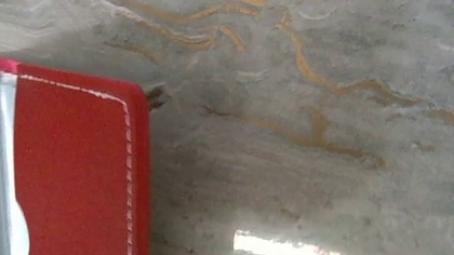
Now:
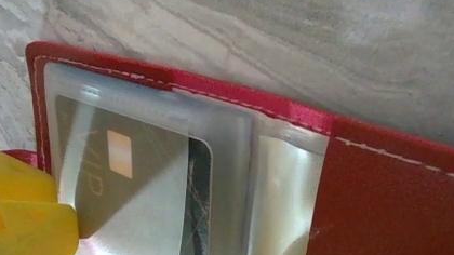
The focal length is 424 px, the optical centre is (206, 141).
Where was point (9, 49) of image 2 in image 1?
out of view
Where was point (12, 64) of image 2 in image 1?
out of view
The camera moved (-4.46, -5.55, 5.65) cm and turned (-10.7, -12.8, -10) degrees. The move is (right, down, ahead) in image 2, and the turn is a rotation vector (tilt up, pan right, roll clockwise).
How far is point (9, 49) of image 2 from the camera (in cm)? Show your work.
Same point in image 1: out of view, so can't triangulate
Depth ≈ 14.5 cm
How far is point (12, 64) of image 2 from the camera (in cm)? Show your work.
Same point in image 1: out of view, so can't triangulate
Depth ≈ 14.7 cm
